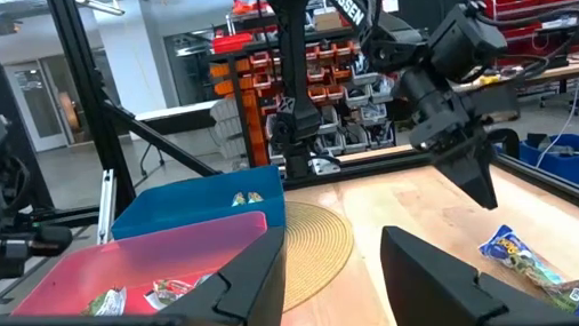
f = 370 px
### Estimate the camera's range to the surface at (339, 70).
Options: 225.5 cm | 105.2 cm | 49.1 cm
225.5 cm

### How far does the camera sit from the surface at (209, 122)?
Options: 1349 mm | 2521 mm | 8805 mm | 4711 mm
2521 mm

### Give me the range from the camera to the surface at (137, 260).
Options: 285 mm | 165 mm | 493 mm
493 mm

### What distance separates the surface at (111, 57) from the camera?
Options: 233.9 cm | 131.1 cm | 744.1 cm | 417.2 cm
417.2 cm

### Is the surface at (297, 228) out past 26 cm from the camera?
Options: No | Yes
Yes

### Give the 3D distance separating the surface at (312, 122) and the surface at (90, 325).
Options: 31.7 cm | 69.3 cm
69.3 cm

